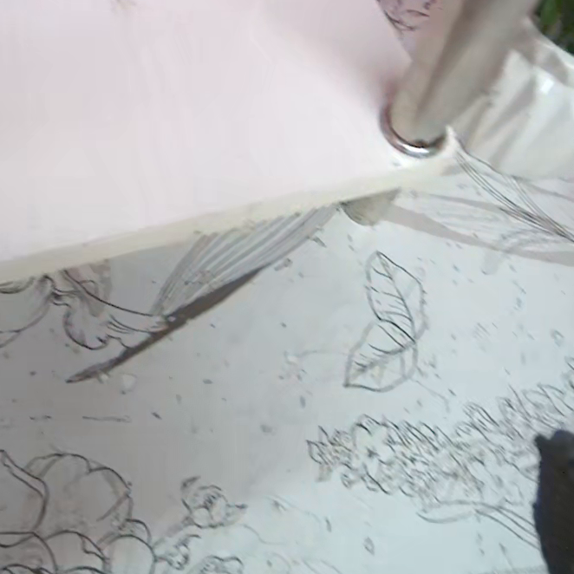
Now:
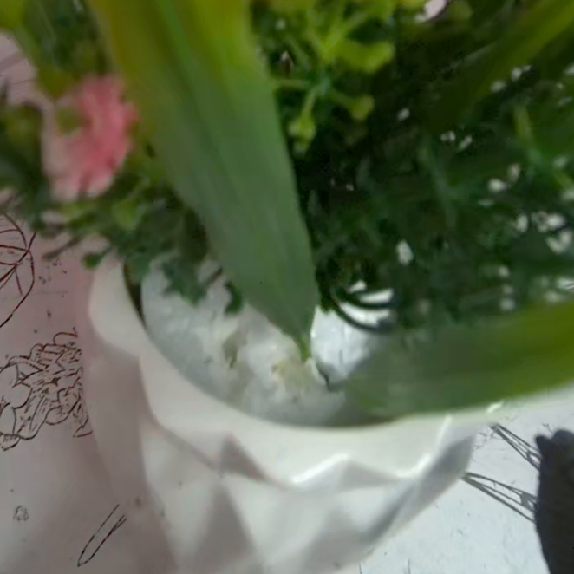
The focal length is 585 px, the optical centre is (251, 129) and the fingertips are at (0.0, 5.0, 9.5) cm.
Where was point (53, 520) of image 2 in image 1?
[390, 569]
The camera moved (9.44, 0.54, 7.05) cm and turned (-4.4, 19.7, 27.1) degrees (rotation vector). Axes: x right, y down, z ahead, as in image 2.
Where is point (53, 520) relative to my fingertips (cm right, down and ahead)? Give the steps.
In image 1: (390, 569)
Lens distortion: small
Corrected for the turn = (390, 569) rotated by (4.4, -19.7, -27.1) degrees = (346, 423)
Disparity in x = 346 - 53 = 293 px
Pixels from centre = 346 - 251 = 95 px
Depth = (focal length × move right - pixels from centre × move ahead) / disparity = (585 × 9.44 - 95 × 7.05) / 293 = (5522.4 - 669.75) / 293 = 4852.65 / 293 = 16.6 cm
Right of the camera ≈ -5.6 cm
Down from the camera ≈ 10.4 cm
Offset = (right, down, depth) - fingertips = (-5.6, 10.4, 16.6) - (0.0, 5.0, 9.5) = (-5.6, 5.4, 7.1) cm
Between the fingers? no
